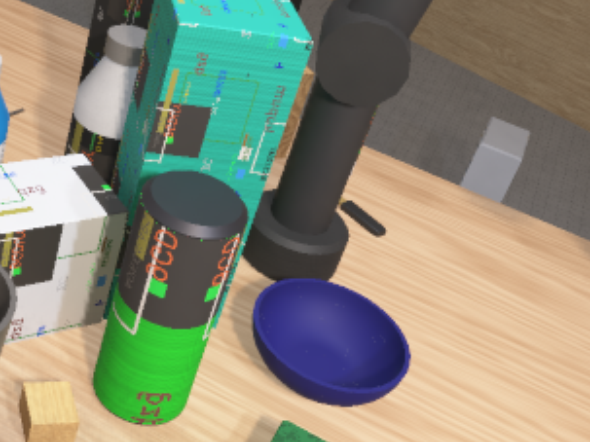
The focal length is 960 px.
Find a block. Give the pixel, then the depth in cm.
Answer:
(47, 413), 47.2 cm

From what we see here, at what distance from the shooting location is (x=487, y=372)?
640 mm

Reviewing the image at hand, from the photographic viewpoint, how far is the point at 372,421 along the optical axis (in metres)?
0.571

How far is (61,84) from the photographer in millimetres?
771

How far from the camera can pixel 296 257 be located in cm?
63.0

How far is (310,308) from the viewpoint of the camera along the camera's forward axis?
61.0 cm

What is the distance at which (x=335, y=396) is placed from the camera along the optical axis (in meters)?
0.537

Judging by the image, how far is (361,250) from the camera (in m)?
0.707

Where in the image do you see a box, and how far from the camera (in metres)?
(26, 232), 0.478 metres

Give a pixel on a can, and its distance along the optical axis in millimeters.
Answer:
[168, 294], 455 millimeters
